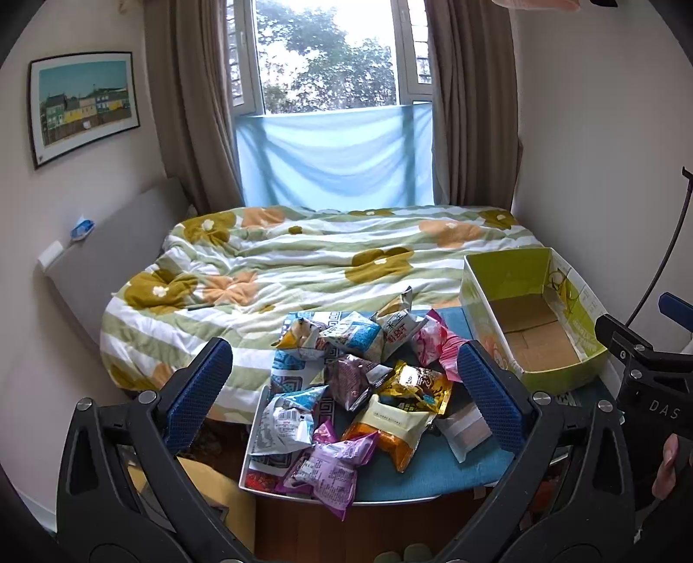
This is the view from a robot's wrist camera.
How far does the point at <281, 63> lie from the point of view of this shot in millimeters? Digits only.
1232
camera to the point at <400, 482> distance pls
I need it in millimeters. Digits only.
279
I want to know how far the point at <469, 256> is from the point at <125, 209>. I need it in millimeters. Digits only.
1412
